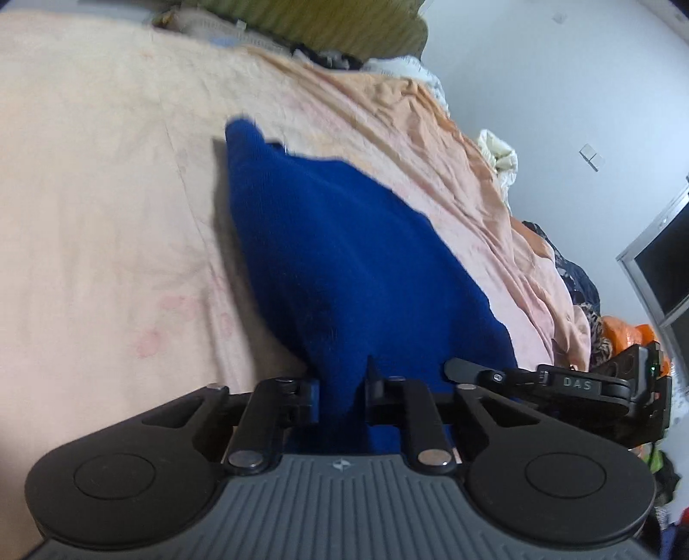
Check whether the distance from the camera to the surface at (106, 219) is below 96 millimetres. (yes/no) no
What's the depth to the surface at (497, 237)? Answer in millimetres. around 579 millimetres
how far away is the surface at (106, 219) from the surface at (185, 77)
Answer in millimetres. around 270 millimetres
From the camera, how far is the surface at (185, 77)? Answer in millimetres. around 297 millimetres
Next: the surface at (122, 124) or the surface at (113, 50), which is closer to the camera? the surface at (122, 124)
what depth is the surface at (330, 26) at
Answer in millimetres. around 1213 millimetres
